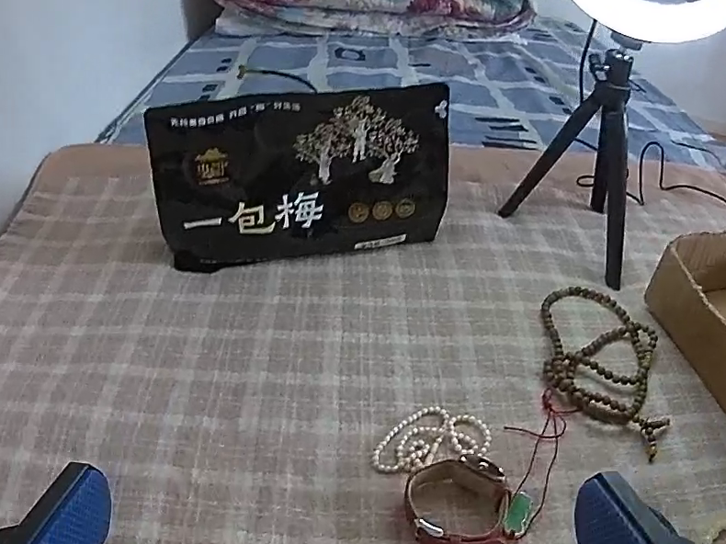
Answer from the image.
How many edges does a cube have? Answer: 12 edges
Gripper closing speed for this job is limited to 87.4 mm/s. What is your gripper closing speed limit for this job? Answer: 87.4 mm/s
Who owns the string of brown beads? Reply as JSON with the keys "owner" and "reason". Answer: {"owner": null, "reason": "I can't tell who owns the beads from a photo."}
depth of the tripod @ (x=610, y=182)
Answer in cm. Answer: 44.0
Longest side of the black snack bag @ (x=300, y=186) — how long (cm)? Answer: 23.7
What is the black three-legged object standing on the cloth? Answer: It is a small tripod holding a bright light.
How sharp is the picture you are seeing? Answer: The picture is somewhat soft and grainy, without crisp fine detail.
